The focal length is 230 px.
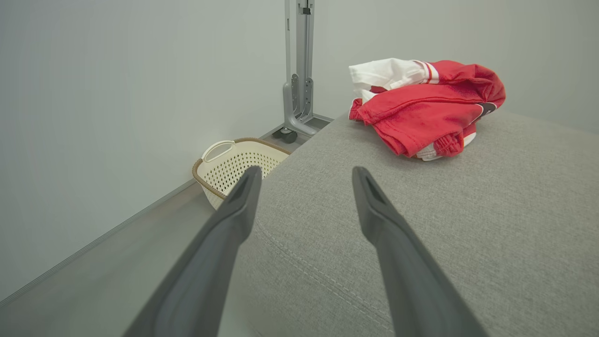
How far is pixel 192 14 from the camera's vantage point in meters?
0.517

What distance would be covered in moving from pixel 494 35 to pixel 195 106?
82.9 centimetres

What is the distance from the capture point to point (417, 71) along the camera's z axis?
12.91 inches

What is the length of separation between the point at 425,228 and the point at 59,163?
24.17 inches

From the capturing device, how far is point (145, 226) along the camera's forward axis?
0.659 meters

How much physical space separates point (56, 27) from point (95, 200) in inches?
13.42

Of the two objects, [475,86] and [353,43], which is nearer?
[475,86]

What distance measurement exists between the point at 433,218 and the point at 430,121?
0.115 meters

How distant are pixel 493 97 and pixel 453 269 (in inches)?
10.32

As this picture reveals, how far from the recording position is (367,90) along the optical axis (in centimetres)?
36.6

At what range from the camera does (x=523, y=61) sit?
58.1 cm

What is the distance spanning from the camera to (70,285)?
515mm

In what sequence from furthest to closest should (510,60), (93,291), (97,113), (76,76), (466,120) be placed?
(510,60) > (93,291) > (97,113) > (76,76) > (466,120)

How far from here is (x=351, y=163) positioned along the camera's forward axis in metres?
0.302

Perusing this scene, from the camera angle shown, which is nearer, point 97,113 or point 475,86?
point 475,86

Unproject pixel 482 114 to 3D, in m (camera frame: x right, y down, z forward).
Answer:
(0.254, -0.065, 0.307)

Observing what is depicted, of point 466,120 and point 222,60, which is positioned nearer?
point 466,120

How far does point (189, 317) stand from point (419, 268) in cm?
6.1

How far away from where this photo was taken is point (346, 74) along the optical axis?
87.8cm

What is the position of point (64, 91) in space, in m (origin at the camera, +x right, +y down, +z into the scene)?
(-0.418, -0.126, 0.385)

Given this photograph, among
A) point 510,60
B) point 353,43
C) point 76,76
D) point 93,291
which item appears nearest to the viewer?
point 76,76

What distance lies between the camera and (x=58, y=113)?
0.389 metres

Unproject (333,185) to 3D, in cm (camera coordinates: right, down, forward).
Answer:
(4.1, 2.9, 27.3)
